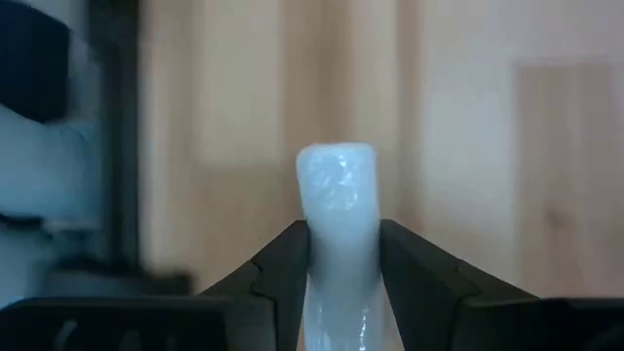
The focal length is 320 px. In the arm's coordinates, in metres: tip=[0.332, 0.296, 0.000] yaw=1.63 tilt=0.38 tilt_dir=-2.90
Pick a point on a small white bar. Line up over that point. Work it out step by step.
Small white bar: pixel (337, 219)
Where the gripper would land: (343, 232)
Offset right in the picture ≈ -0.002 m
Offset up in the picture ≈ 0.006 m
Picture right, in the arm's axes = (cos(yaw), sin(yaw)) = (cos(1.63), sin(1.63)) = (-0.059, 0.998)
Picture up, in the arm's axes = (-sin(yaw), cos(yaw)) = (-0.998, -0.059)
Move = offset right × picture right + offset up × picture up = -0.002 × (-0.059, 0.998) + 0.006 × (-0.998, -0.059) = (-0.006, -0.002) m
New position = tip + move = (0.332, 0.296) + (-0.006, -0.002) = (0.326, 0.294) m
Length of the move = √((-0.006)² + (-0.002)²) = 0.006 m
Lined up to begin with (within 0.02 m)? 0.006 < 0.02, so yes
